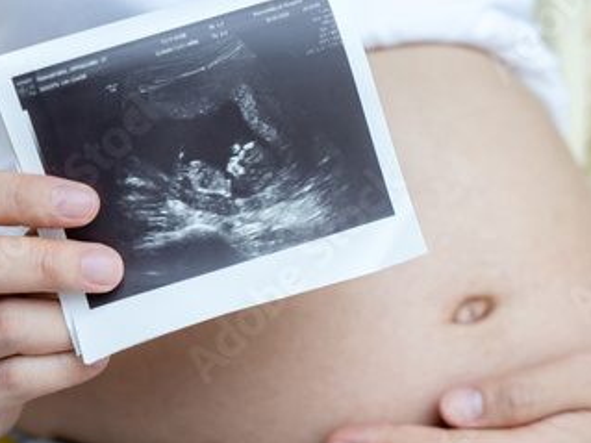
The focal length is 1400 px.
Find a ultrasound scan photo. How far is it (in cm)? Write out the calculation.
Location: (212, 141)
Opposite edges: (41, 156), (367, 126)
Size in pixels = √((367 − 41)² + (156 − 126)²) = 327 px
Physical size ≈ 10.0 cm
Distance from the camera = focal length × physical size / size in pixels = 1400 × 10.0 / 327 = 42.8 cm
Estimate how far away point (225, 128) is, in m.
0.43
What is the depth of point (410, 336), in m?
0.49
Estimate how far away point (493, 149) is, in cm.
52.7
